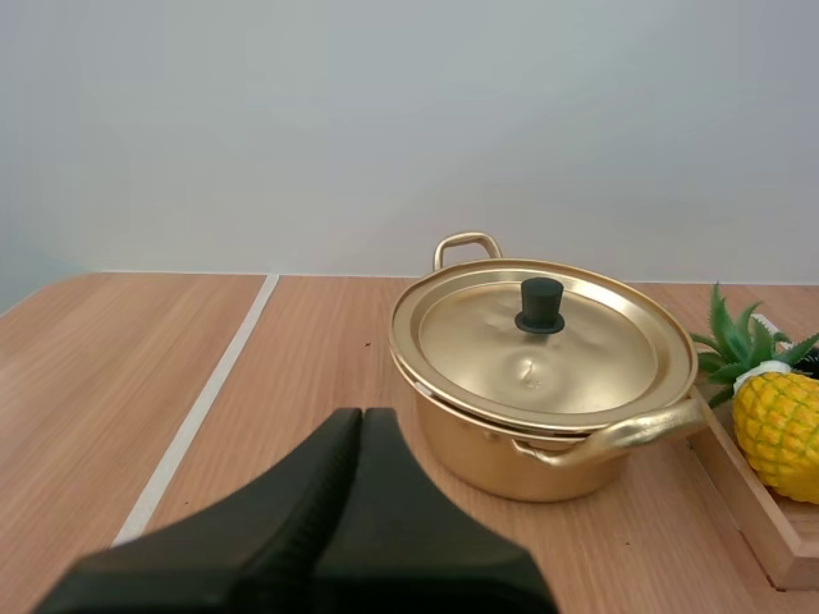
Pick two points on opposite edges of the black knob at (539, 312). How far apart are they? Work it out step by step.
Physical size ≈ 3.2 cm
Edge pixels: (539, 276), (539, 333)
Apparent size = 333 − 276 = 57 px
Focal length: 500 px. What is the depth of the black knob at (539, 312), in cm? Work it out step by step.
Distance = focal length × physical size / apparent size = 500 × 3.2 / 57 = 28.1 cm
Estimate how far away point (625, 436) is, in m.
0.199
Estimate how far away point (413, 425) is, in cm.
32.2
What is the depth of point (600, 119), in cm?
41.7
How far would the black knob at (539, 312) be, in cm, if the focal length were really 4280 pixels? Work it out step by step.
Distance = focal length × physical size / apparent size = 4280 × 3.2 / 57 = 240.3 cm
